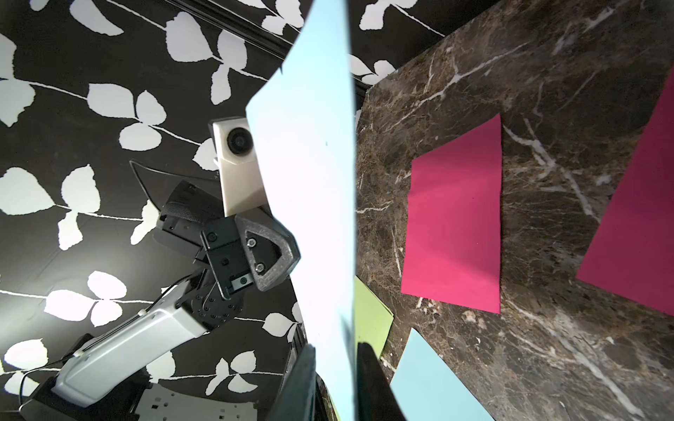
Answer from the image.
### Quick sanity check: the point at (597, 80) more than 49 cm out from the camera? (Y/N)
N.

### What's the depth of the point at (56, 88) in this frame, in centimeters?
51.4 cm.

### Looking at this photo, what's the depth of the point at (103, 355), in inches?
10.7 in.

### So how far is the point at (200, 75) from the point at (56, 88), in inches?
11.4 in.

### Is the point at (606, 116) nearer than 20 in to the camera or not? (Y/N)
Y.

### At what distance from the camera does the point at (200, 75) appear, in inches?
23.4 in.

